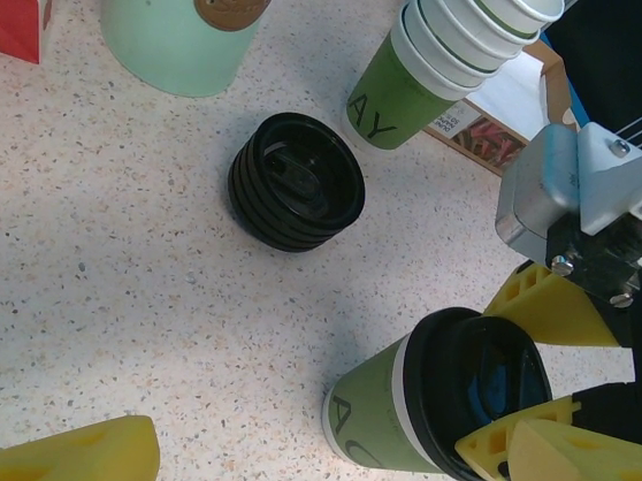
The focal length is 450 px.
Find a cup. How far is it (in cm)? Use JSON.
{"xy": [468, 368], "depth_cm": 20.3}
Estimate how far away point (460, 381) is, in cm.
19.8
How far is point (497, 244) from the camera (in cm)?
47.0
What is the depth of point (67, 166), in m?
0.278
